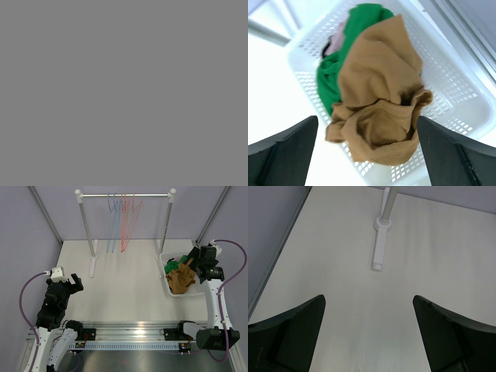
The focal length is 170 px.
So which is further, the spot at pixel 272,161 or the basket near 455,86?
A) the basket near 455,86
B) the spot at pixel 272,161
A)
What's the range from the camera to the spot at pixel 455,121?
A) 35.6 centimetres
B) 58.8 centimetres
A)
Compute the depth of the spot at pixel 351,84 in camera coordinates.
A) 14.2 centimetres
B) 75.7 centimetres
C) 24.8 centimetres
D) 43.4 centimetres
C)
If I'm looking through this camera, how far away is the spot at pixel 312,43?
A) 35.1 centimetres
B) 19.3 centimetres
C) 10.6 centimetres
A)
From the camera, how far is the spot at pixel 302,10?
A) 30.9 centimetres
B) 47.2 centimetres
B)
